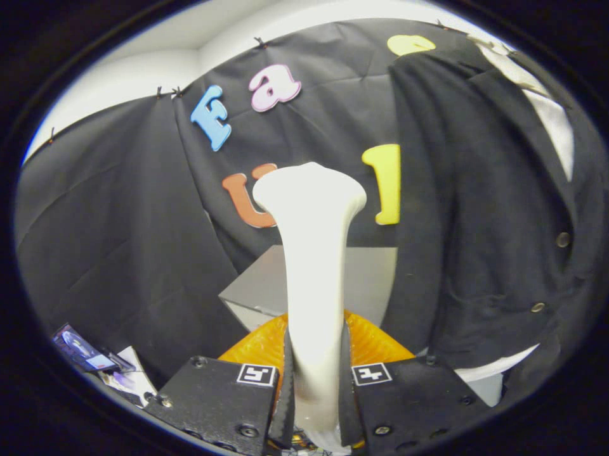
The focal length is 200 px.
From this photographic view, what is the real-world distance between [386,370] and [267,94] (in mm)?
842

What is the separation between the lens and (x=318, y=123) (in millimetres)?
598

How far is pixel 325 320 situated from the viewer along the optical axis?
10.4cm

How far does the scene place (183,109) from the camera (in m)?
0.715

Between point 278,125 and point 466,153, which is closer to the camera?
point 466,153

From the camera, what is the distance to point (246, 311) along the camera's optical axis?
1.571 feet

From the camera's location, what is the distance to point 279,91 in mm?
566

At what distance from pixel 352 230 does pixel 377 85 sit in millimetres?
609

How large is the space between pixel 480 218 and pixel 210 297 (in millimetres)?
1164

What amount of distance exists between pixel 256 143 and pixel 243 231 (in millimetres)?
489

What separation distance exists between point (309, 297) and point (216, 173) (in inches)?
36.87

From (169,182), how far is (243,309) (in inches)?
29.99

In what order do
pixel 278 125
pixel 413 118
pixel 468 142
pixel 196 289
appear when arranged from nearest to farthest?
pixel 468 142, pixel 413 118, pixel 278 125, pixel 196 289

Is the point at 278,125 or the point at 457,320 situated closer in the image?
the point at 457,320

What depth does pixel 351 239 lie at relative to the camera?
0.766m

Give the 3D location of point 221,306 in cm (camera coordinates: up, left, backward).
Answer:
(-50.9, 47.9, -101.2)

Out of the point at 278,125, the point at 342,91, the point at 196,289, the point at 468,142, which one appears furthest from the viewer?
the point at 196,289

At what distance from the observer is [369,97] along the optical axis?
486mm

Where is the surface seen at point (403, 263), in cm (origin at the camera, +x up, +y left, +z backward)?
(-5.8, -13.8, -25.8)

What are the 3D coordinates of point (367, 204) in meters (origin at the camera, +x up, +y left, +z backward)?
(0.094, -0.215, -0.673)

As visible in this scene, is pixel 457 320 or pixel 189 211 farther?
pixel 189 211

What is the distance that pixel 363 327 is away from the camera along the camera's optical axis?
0.105m

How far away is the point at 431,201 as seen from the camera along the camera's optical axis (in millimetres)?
205
